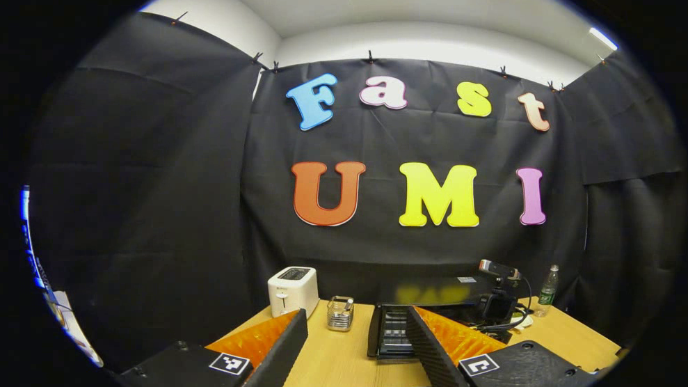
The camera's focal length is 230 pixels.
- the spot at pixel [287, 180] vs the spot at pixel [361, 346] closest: spot at pixel [361, 346]
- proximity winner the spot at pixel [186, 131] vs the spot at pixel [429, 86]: spot at pixel [186, 131]
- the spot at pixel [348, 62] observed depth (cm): 99
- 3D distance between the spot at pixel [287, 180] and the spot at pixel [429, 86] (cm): 84
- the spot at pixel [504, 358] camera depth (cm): 5
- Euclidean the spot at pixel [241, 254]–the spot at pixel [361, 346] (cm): 63
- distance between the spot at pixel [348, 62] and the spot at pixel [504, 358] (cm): 128
